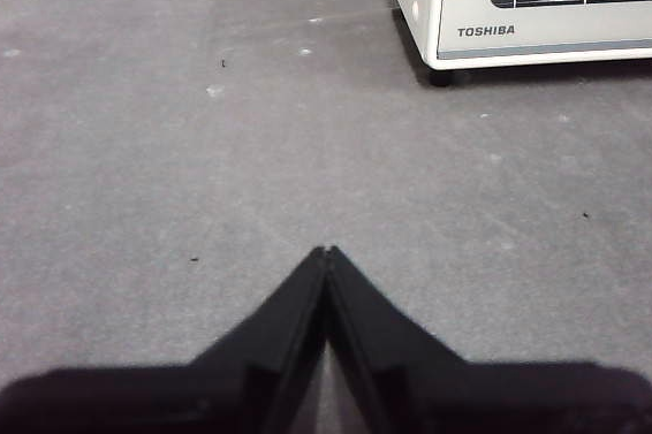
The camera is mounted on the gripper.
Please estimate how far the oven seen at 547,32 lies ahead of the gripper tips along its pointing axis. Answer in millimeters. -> 285 millimeters.
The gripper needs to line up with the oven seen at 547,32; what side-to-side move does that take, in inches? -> 6.3 inches to the right.
